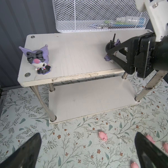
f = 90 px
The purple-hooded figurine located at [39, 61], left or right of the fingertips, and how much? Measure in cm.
Should be 9.4 cm to the left.
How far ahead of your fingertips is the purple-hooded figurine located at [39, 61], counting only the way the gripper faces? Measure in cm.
12.5 cm in the pointing direction.
